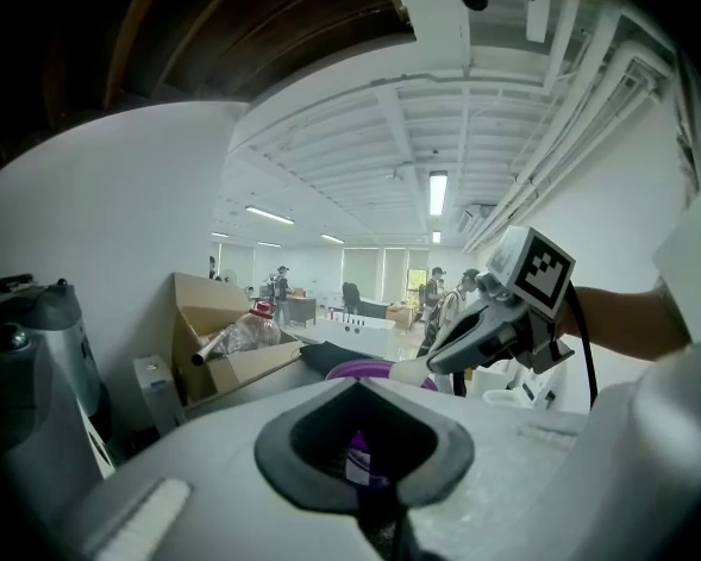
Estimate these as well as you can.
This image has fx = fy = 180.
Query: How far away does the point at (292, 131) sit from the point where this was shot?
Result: 1.50 metres
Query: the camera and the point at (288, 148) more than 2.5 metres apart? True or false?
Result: false
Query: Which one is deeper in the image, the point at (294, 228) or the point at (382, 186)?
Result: the point at (294, 228)
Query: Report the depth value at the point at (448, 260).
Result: 4.11 metres
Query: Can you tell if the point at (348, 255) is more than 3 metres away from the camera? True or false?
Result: true
